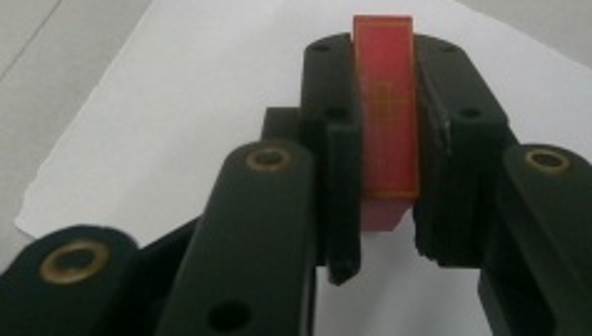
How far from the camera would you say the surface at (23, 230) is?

around 5.1 inches

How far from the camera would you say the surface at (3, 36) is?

around 5.5 inches

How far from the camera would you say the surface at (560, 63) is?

around 5.3 inches

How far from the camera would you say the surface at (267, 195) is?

around 2.9 inches

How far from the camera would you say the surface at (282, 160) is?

around 3.2 inches

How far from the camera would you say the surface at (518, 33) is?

around 5.3 inches

